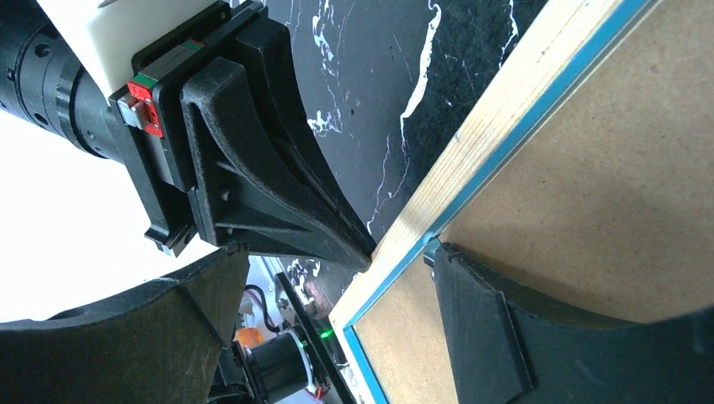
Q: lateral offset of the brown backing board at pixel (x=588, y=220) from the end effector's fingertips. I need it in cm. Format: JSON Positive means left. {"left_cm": -7.4}
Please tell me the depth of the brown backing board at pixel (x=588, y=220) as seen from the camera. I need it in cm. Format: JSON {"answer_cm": 10.3}
